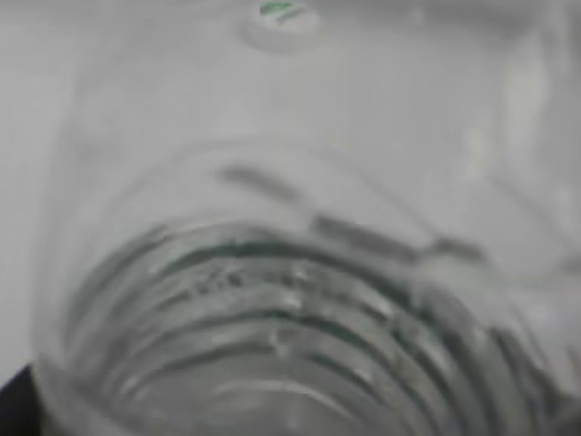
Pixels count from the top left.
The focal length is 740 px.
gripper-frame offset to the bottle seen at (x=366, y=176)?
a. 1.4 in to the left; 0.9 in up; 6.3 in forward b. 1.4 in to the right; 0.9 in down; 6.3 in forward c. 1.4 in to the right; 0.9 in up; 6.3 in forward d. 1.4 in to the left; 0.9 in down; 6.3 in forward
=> b
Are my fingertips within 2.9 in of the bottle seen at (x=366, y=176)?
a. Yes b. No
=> b
